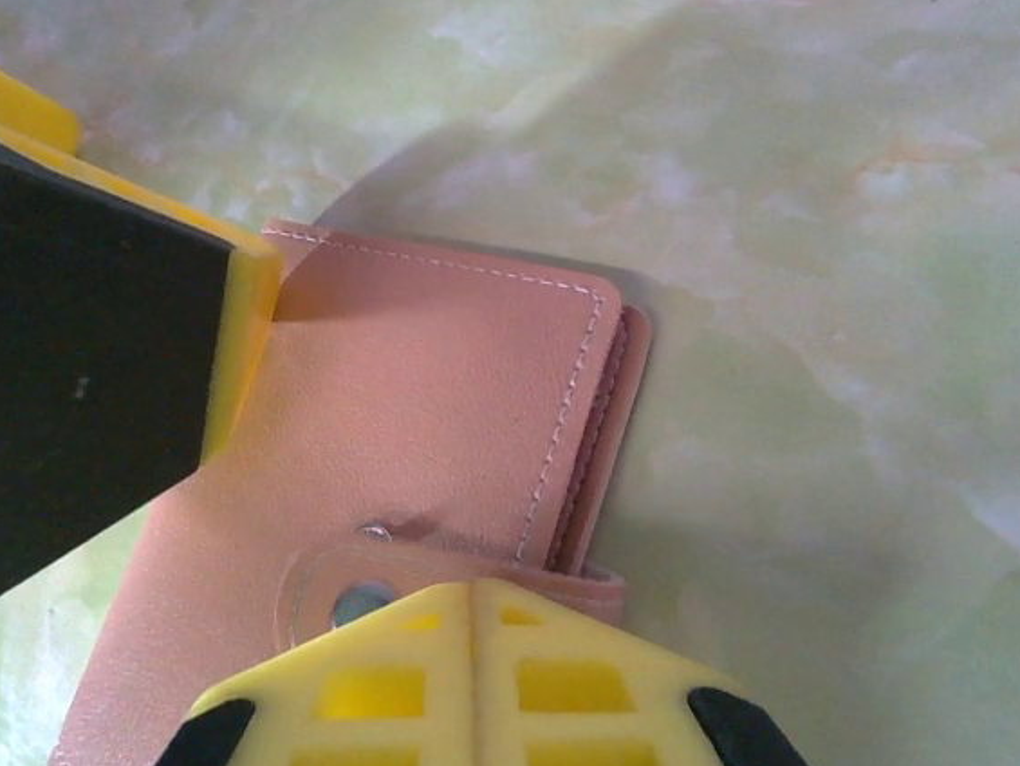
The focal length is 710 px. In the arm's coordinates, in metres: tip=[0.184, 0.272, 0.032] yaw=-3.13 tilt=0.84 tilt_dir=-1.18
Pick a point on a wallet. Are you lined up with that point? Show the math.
Wallet: pixel (428, 434)
Going straight down, the gripper lands at: (521, 609)
Error right in the picture: about -0.012 m
Error up in the picture: about 0.027 m
Picture right, in the arm's axes = (cos(yaw), sin(yaw)) = (cos(-3.13), sin(-3.13)) = (-1.000, -0.012)
Picture up, in the arm's axes = (-sin(yaw), cos(yaw)) = (0.012, -1.000)
Move = error right * picture right + error up * picture up = -0.012 * (-1.000, -0.012) + 0.027 * (0.012, -1.000) = (0.012, -0.027) m
Target = tip + move = (0.184, 0.272) + (0.012, -0.027) = (0.196, 0.245) m
Distance to move = sqrt(0.012^2 + (-0.027)^2) = 0.030 m
Lined up (within 0.02 m)? 0.030 >= 0.02, so no
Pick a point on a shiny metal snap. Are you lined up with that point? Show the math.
Shiny metal snap: pixel (376, 591)
Going straight down, the gripper lands at: (521, 609)
Error right in the picture: about -0.019 m
Error up in the picture: about 0.003 m
Picture right, in the arm's axes = (cos(yaw), sin(yaw)) = (cos(-3.13), sin(-3.13)) = (-1.000, -0.012)
Picture up, in the arm's axes = (-sin(yaw), cos(yaw)) = (0.012, -1.000)
Move = error right * picture right + error up * picture up = -0.019 * (-1.000, -0.012) + 0.003 * (0.012, -1.000) = (0.019, -0.003) m
Target = tip + move = (0.184, 0.272) + (0.019, -0.003) = (0.203, 0.269) m
Distance to move = sqrt(0.019^2 + (-0.003)^2) = 0.019 m
Lined up (within 0.02 m)? 0.019 < 0.02, so yes
